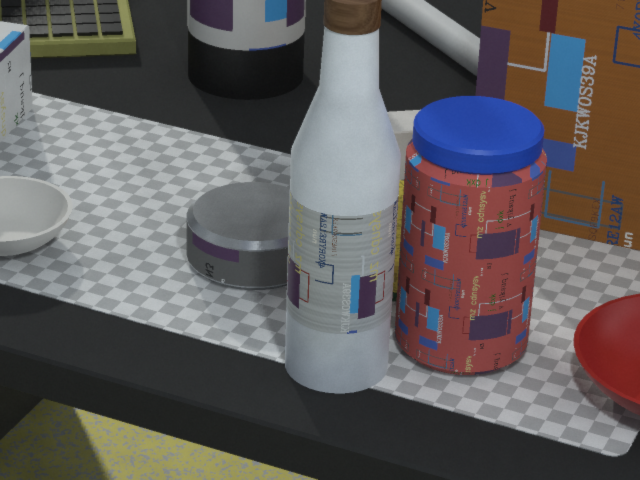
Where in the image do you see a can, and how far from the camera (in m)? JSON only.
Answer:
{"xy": [240, 235], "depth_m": 1.163}

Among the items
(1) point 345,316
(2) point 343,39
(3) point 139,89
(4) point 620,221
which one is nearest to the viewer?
(2) point 343,39

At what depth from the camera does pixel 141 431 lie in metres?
2.457

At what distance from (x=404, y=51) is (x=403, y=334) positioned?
0.444 m

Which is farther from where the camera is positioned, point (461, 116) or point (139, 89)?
point (139, 89)

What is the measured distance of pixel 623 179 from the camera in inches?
47.81

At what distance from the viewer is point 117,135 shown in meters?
1.353

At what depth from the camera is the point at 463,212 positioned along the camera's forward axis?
1.042 metres

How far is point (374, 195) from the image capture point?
102.2 cm

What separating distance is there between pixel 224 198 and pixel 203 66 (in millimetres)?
235

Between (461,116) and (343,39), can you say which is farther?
(461,116)

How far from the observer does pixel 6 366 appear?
111.6 centimetres

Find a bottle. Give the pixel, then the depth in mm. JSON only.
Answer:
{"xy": [343, 214], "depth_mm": 1022}

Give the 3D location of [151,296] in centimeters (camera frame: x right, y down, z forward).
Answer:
(-10.3, 3.5, 116.4)

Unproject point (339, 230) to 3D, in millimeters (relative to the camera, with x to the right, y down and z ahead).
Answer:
(11, -5, 1027)

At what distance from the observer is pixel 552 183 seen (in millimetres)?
1234

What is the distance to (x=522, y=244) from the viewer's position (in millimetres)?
1062

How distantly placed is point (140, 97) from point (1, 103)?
0.123 m

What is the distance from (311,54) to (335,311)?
0.474 metres
